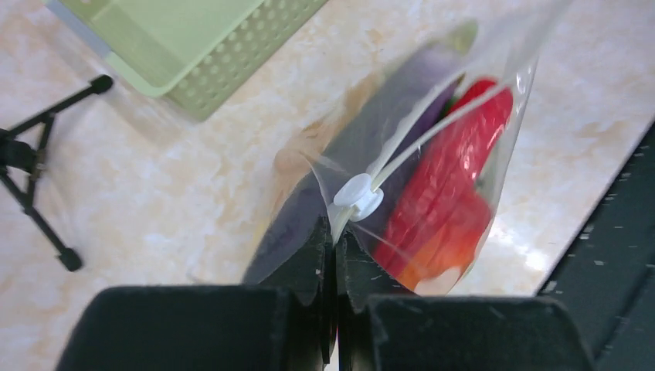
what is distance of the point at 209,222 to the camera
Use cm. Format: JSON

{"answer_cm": 32.5}

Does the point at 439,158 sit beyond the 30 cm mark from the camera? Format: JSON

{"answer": false}

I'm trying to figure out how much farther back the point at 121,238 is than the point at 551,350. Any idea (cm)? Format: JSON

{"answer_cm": 29.5}

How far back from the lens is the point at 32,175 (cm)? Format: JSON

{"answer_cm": 31.9}

